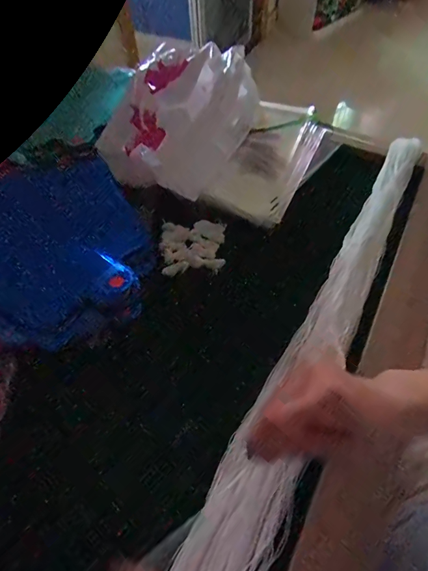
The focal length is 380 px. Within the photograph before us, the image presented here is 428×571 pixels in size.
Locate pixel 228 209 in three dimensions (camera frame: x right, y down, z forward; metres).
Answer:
(0.018, -0.093, 0.463)

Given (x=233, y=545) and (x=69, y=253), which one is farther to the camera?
(x=69, y=253)

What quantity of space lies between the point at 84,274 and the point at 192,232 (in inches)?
5.42

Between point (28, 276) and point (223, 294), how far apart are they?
21.5cm

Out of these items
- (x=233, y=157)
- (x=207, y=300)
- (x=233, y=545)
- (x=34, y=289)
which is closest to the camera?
(x=233, y=545)

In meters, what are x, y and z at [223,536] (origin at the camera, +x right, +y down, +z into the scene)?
(0.008, 0.201, 0.304)

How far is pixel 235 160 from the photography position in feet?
1.60

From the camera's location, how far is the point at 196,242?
1.521 ft

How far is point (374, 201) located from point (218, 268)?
203 mm

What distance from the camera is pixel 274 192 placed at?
0.46 metres

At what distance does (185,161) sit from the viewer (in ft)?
1.51

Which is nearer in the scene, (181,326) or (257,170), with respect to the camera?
(181,326)

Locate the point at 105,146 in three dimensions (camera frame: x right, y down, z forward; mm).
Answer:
(-147, -188, 511)

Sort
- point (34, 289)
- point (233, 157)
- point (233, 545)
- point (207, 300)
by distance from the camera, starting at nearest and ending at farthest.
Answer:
1. point (233, 545)
2. point (34, 289)
3. point (207, 300)
4. point (233, 157)

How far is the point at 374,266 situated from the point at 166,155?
27.0 centimetres

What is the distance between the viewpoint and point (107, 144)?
511 millimetres

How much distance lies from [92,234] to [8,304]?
0.12m

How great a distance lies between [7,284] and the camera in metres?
0.40

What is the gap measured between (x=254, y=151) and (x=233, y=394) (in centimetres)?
31.5

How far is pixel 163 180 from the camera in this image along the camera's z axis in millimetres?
453

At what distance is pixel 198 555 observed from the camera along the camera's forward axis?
293mm

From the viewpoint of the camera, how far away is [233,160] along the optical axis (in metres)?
0.49

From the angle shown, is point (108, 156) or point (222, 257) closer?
point (222, 257)
